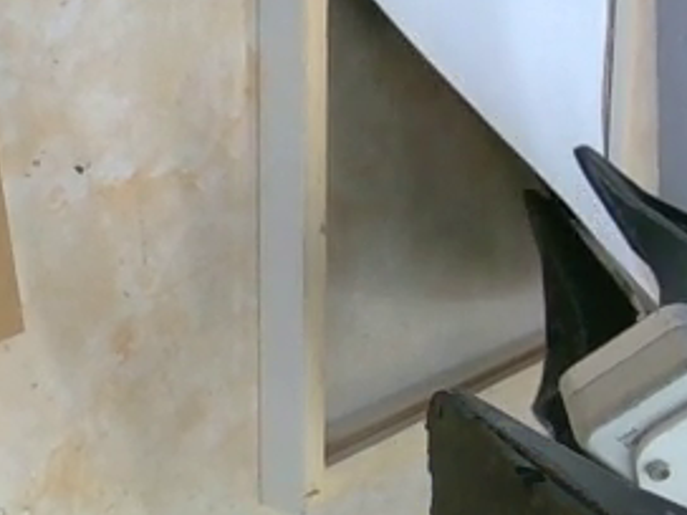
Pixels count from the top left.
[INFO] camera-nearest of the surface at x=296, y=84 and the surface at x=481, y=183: the surface at x=296, y=84
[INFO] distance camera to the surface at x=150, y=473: 37.9 centimetres
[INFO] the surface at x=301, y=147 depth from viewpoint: 40.8 centimetres
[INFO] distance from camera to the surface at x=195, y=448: 40.1 centimetres
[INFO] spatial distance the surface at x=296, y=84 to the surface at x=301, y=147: 2.3 centimetres
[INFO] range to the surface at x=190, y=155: 38.1 centimetres
